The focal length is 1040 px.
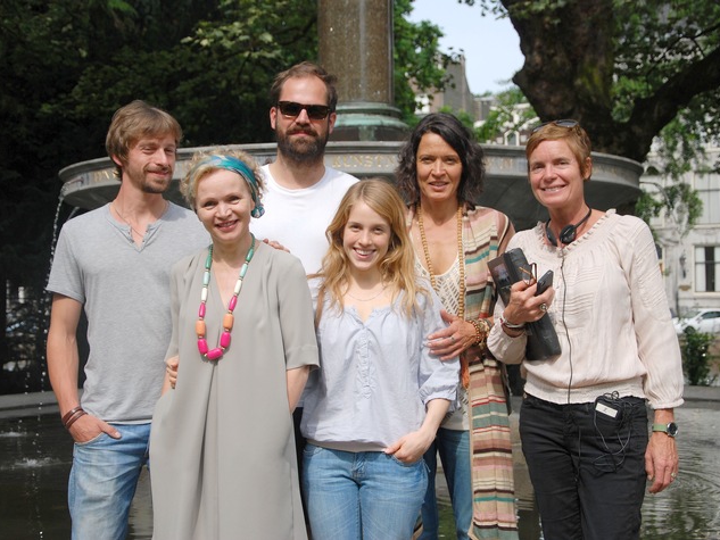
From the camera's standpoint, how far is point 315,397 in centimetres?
338

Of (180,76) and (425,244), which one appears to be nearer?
(425,244)

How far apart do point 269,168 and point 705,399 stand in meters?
10.3

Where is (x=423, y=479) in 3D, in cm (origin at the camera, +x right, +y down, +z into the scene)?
(21, 68, 338)

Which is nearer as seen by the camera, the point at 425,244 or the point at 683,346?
the point at 425,244

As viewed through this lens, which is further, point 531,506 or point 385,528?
point 531,506

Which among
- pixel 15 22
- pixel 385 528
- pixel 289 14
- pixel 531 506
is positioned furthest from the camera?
pixel 289 14

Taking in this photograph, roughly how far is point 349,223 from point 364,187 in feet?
0.44

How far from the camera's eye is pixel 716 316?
45.1m

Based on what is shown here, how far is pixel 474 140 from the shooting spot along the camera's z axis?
3.83 meters

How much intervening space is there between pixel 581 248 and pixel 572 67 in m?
11.3

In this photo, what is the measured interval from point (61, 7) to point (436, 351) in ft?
44.1

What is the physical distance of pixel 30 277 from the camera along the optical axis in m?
17.3

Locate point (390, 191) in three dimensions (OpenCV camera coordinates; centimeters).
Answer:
(10, -26, 348)

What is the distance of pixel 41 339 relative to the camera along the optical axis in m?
18.0

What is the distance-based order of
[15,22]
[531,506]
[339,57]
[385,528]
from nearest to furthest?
[385,528] < [531,506] < [339,57] < [15,22]

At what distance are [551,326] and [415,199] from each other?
0.76m

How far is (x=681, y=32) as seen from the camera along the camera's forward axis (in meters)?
17.1

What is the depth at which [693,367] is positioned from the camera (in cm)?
1491

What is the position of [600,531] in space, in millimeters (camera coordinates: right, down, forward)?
(770, 839, 3332)

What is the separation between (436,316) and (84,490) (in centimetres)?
131

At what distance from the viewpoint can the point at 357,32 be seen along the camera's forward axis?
26.5 feet

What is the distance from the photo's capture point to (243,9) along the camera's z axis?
17353 mm
